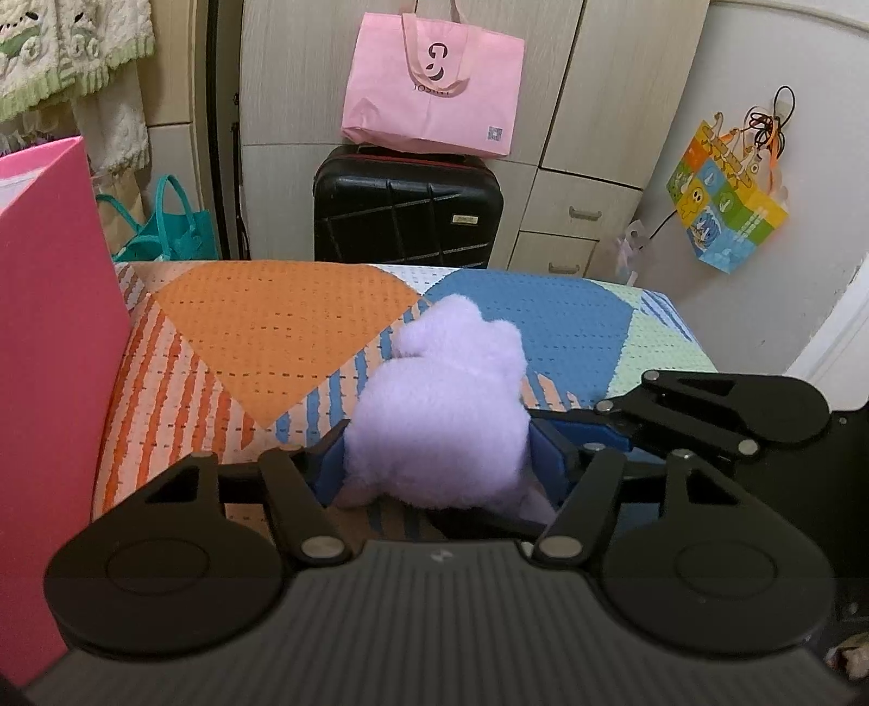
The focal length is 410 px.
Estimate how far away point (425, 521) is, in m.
0.142
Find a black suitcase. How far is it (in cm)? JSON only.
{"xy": [408, 212], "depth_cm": 69.0}
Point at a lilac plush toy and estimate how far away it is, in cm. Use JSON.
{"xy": [440, 402], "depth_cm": 12.9}
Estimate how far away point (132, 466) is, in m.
0.126
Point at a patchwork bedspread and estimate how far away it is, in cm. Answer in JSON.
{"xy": [272, 326], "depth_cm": 19.8}
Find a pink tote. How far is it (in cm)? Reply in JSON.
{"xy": [435, 82], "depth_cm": 62.2}
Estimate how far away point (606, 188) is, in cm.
95.4
